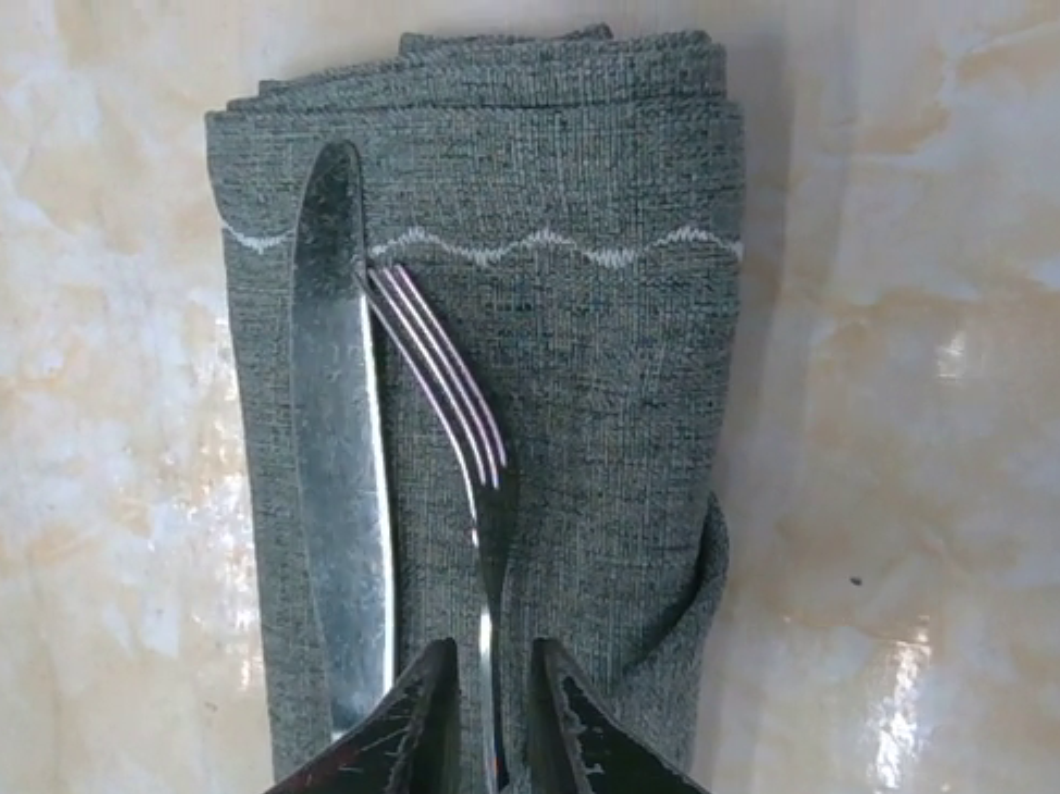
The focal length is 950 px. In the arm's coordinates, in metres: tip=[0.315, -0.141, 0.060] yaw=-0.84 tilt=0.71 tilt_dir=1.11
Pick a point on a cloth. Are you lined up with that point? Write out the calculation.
Cloth: pixel (549, 146)
Going straight down, the gripper lands at: (536, 615)
Error right in the picture: about 0.005 m
Error up in the picture: about 0.077 m
Picture right, in the arm's axes = (cos(yaw), sin(yaw)) = (cos(-0.84), sin(-0.84)) = (0.667, -0.745)
Picture up, in the arm's axes = (-sin(yaw), cos(yaw)) = (0.745, 0.667)
Move = error right * picture right + error up * picture up = 0.005 * (0.667, -0.745) + 0.077 * (0.745, 0.667) = (0.061, 0.048) m
Goal = tip + move = (0.315, -0.141) + (0.061, 0.048) = (0.376, -0.093) m
Length of the move = sqrt(0.061^2 + 0.048^2) = 0.078 m
Lined up (within 0.02 m)? 0.078 >= 0.02, so no
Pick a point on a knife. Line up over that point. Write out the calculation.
Knife: pixel (331, 327)
Going straight down, the gripper lands at: (536, 615)
Error right in the picture: about -0.038 m
Error up in the picture: about 0.050 m
Picture right, in the arm's axes = (cos(yaw), sin(yaw)) = (cos(-0.84), sin(-0.84)) = (0.667, -0.745)
Picture up, in the arm's axes = (-sin(yaw), cos(yaw)) = (0.745, 0.667)
Move = error right * picture right + error up * picture up = -0.038 * (0.667, -0.745) + 0.050 * (0.745, 0.667) = (0.012, 0.062) m
Goal = tip + move = (0.315, -0.141) + (0.012, 0.062) = (0.327, -0.079) m
Length of the move = sqrt(0.012^2 + 0.062^2) = 0.063 m
Already lined up (within 0.02 m)? 0.063 >= 0.02, so no
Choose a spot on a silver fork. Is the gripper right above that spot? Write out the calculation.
Silver fork: pixel (408, 316)
Going straight down, the gripper lands at: (536, 615)
Error right in the picture: about -0.023 m
Error up in the picture: about 0.053 m
Picture right, in the arm's axes = (cos(yaw), sin(yaw)) = (cos(-0.84), sin(-0.84)) = (0.667, -0.745)
Picture up, in the arm's axes = (-sin(yaw), cos(yaw)) = (0.745, 0.667)
Move = error right * picture right + error up * picture up = -0.023 * (0.667, -0.745) + 0.053 * (0.745, 0.667) = (0.024, 0.052) m
Goal = tip + move = (0.315, -0.141) + (0.024, 0.052) = (0.339, -0.089) m
Length of the move = sqrt(0.024^2 + 0.052^2) = 0.057 m
Lined up (within 0.02 m)? 0.057 >= 0.02, so no
